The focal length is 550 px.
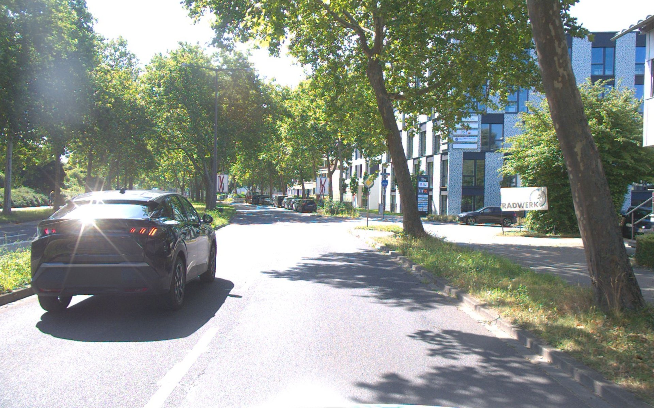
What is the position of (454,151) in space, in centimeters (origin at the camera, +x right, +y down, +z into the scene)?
(1259, -489, 5669)

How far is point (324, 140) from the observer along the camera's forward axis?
5888 centimetres

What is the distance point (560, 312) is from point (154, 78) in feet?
153

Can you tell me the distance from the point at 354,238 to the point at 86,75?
29.3 meters

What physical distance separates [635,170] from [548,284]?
23.2 meters

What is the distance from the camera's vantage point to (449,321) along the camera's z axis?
725 centimetres

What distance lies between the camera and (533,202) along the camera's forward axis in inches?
1149

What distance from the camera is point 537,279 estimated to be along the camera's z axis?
406 inches

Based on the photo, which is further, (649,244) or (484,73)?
(484,73)

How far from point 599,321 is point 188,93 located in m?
44.5

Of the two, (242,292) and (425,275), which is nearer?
(242,292)

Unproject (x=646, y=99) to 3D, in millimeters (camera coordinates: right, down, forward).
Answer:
(13196, -4058, 23084)

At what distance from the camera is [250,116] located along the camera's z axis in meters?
52.5

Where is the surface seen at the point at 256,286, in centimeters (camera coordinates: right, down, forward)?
(-140, 150, 1012)

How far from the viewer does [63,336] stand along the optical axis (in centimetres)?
637

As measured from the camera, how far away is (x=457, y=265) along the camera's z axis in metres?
12.0

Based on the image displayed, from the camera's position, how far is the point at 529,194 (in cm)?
2918

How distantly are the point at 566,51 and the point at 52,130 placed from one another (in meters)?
43.7

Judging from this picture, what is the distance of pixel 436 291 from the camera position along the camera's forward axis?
31.6 ft

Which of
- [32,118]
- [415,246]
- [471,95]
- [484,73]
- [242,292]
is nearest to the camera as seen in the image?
[242,292]

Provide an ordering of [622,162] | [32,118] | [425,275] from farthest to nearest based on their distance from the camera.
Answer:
1. [32,118]
2. [622,162]
3. [425,275]

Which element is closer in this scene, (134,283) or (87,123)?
(134,283)

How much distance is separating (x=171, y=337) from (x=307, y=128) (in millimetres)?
57552
